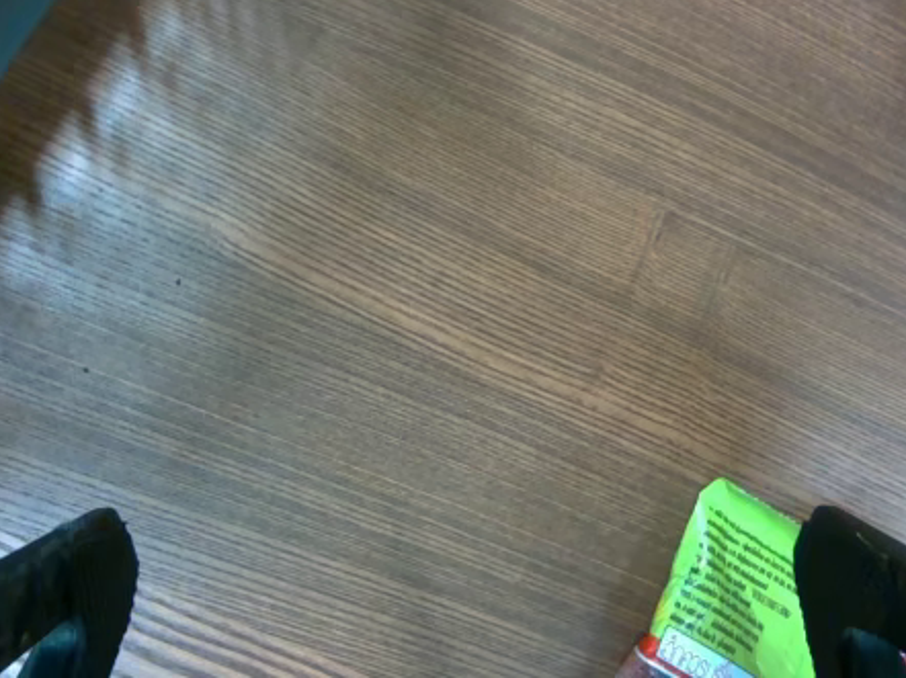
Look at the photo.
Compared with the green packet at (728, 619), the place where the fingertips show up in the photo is higher.
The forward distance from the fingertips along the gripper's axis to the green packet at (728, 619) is 11 cm.
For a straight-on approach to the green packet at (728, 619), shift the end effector 10 cm right and 15 cm down.
